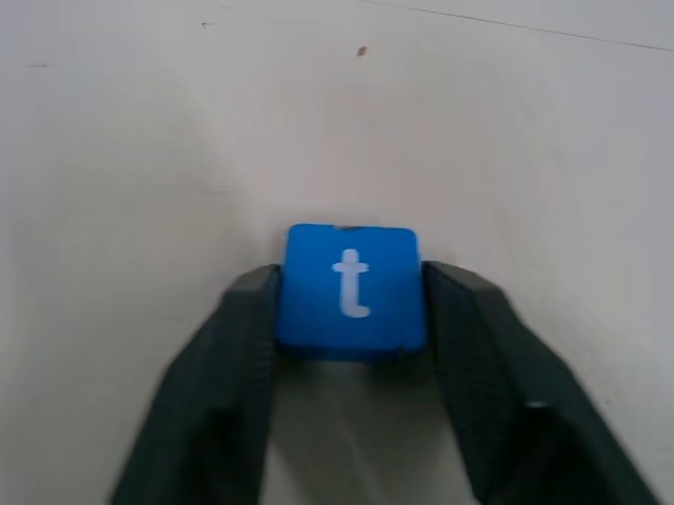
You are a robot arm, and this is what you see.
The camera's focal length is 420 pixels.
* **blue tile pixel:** 350,287
